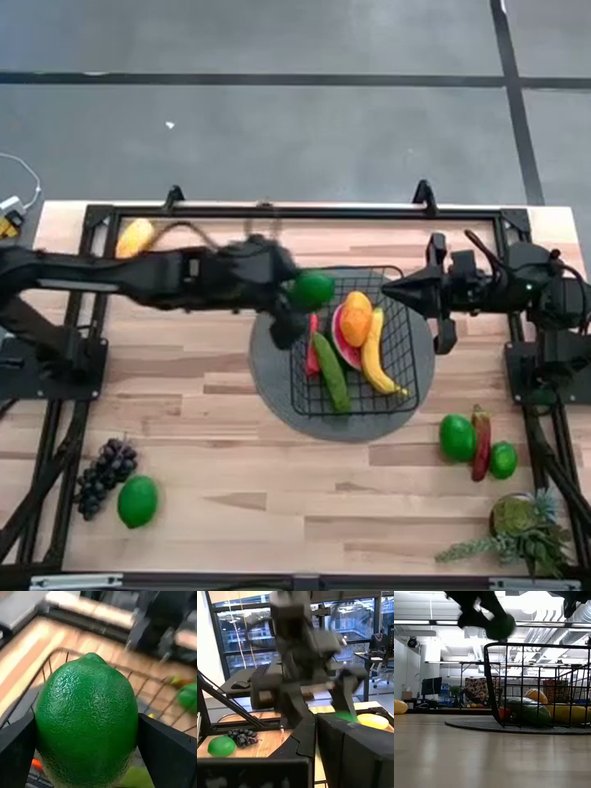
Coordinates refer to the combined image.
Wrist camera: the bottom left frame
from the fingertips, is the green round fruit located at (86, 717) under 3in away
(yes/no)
yes
